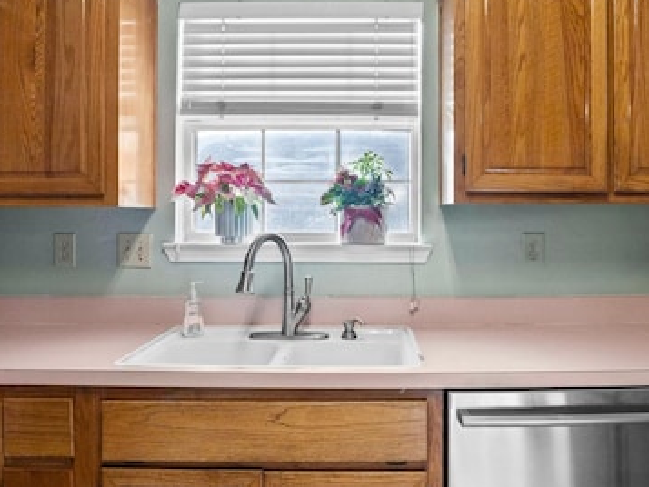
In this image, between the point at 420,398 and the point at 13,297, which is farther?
the point at 13,297

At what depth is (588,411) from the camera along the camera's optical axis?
4.98 feet

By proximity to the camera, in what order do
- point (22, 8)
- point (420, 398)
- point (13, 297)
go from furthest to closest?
point (13, 297) > point (22, 8) > point (420, 398)

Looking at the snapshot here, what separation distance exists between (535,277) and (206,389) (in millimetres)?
1190

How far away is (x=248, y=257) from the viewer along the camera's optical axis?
198 cm

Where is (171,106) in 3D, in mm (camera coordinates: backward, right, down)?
(-2244, -524, -477)

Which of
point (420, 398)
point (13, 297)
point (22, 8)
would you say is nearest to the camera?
point (420, 398)

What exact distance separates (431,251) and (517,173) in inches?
18.5

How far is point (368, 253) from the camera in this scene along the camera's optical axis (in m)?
2.19

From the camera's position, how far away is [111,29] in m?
1.91

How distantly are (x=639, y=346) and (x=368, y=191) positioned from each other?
0.93 meters

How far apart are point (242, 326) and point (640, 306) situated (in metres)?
1.35

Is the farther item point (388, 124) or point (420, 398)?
point (388, 124)

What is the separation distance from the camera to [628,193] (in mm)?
1824

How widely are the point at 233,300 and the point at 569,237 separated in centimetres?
117

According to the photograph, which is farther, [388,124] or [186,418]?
[388,124]

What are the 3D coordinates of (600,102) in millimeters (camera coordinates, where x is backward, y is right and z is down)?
(-1792, 801, -408)

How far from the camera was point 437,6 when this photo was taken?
7.06 feet

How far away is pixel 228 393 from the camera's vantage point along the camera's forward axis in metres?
1.59

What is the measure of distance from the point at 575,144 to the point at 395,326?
82cm

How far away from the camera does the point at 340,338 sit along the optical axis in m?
2.05

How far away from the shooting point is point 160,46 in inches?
87.9

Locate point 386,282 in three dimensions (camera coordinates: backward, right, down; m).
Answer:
(-2.20, 0.21, 0.13)
